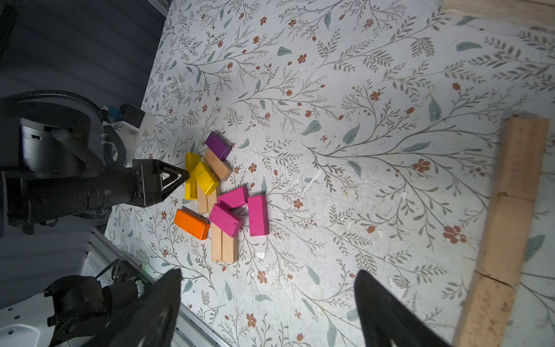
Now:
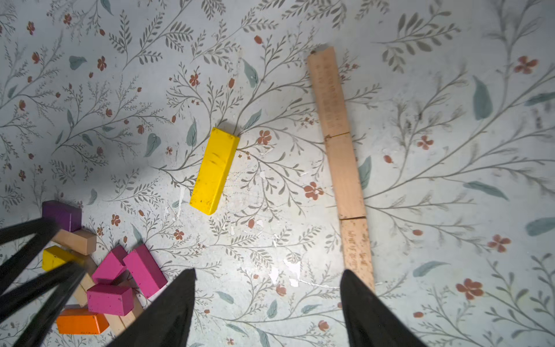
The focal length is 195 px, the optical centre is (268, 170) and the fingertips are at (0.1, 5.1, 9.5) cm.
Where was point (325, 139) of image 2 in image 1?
[495, 195]
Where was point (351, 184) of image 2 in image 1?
[512, 248]
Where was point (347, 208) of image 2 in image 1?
[495, 269]
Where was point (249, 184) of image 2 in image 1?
[386, 196]
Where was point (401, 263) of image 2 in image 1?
out of view
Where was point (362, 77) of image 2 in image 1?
out of view
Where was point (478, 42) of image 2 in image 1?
out of view
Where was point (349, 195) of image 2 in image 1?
[504, 257]
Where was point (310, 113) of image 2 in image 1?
[485, 165]
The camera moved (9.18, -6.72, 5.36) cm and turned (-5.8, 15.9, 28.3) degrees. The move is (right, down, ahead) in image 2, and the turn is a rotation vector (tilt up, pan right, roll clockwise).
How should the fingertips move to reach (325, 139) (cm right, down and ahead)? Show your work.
In image 1: (495, 195)
Lens distortion: small
With the camera's turn undone = (495, 195) rotated by (5.8, -15.9, -28.3) degrees = (385, 96)
Disparity in x = 385 - 325 = 60 px
Pixels from centre = 385 - 268 = 117 px
Depth = (focal length * move right - pixels from centre * move ahead) / disparity = (195 * 9.18 - 117 * 5.36) / 60 = (1790.1 - 627.12) / 60 = 1162.98 / 60 = 19.4 cm
Right of the camera ≈ 5.6 cm
Down from the camera ≈ -2.8 cm
From the fingertips = (right, down, depth) - fingertips = (5.6, -2.8, 19.4) - (0.1, 5.1, 9.5) = (5.5, -7.9, 9.9) cm
Between the fingers? no
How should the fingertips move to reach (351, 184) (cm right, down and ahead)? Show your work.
In image 1: (512, 248)
Lens distortion: small
With the camera's turn undone = (512, 248) rotated by (5.8, -15.9, -28.3) degrees = (408, 129)
Disparity in x = 408 - 351 = 57 px
Pixels from centre = 408 - 268 = 140 px
Depth = (focal length * move right - pixels from centre * move ahead) / disparity = (195 * 9.18 - 140 * 5.36) / 57 = (1790.1 - 750.4) / 57 = 1039.7 / 57 = 18.2 cm
Right of the camera = (x - centre x) * depth / focal length = (351 - 268) * 18.2 / 195 = 7.7 cm
Down from the camera = (y - centre y) * depth / focal length = (184 - 170) * 18.2 / 195 = 1.3 cm
From the fingertips = (right, down, depth) - fingertips = (7.7, 1.3, 18.2) - (0.1, 5.1, 9.5) = (7.6, -3.8, 8.7) cm
Between the fingers? no
